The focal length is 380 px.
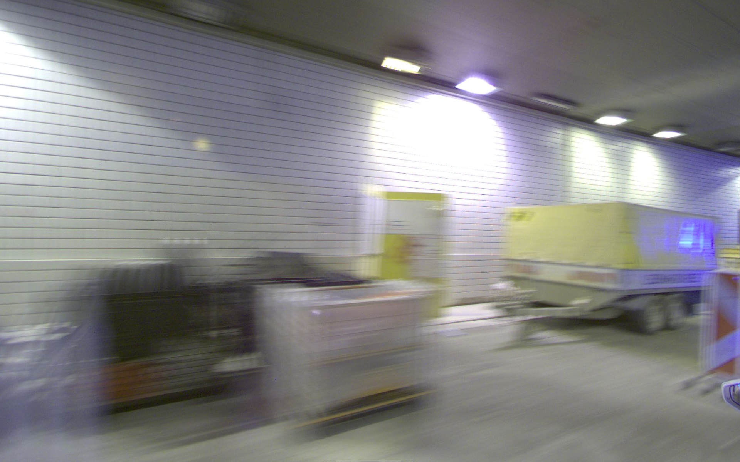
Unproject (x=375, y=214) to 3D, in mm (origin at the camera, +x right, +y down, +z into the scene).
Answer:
(49, -326, 6775)

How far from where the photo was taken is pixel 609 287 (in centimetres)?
528

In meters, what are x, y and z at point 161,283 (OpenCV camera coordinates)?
(-1.78, 0.40, 3.20)

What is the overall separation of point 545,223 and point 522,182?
3.01 metres

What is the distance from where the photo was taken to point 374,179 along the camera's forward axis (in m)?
7.00

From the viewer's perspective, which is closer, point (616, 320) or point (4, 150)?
point (4, 150)

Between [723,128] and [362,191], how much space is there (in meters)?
11.1

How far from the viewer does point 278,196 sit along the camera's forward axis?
20.2ft

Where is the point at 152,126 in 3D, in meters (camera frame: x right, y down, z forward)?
(-3.04, -1.43, 5.24)

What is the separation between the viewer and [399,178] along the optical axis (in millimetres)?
7248

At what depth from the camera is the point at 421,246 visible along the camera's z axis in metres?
6.82

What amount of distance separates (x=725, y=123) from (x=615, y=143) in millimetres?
2771

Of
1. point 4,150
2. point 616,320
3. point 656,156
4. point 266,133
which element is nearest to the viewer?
point 4,150

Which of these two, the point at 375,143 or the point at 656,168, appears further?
the point at 656,168

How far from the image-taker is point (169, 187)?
5.40 metres

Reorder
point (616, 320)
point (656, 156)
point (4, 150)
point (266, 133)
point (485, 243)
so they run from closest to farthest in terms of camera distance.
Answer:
point (4, 150)
point (266, 133)
point (616, 320)
point (485, 243)
point (656, 156)

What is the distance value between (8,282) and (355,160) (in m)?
4.97

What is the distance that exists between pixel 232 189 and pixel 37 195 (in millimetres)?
2285

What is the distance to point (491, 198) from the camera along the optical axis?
841 cm

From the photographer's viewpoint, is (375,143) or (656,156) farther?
(656,156)

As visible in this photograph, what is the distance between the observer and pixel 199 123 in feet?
18.3

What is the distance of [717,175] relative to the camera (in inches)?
529

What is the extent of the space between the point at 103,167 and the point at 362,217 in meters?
3.52
